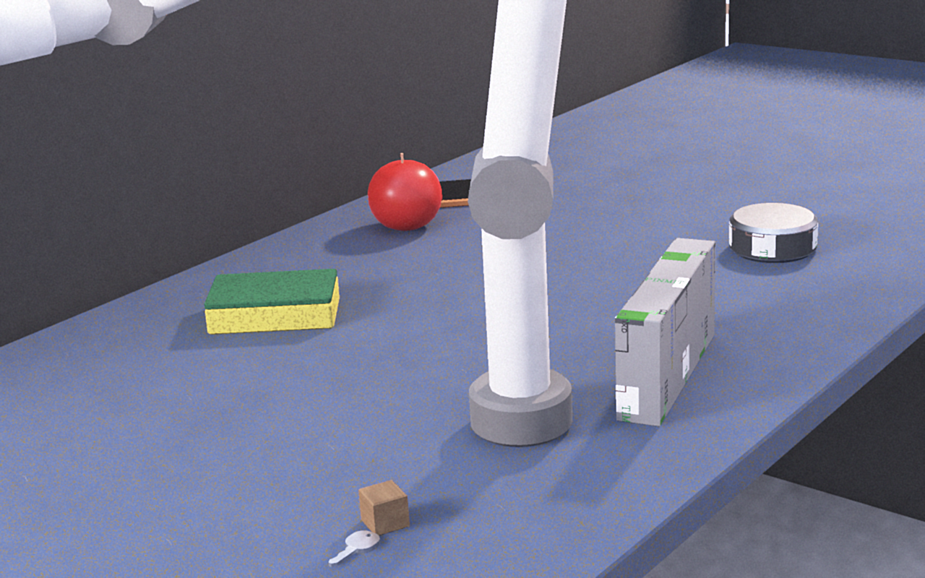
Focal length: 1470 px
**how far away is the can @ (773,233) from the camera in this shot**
Approx. 140 cm.

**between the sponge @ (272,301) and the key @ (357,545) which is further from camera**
The sponge.

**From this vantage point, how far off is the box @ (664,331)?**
Approx. 110 cm.

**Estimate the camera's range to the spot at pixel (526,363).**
Approx. 108 cm.

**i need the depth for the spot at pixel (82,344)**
Approx. 132 cm.

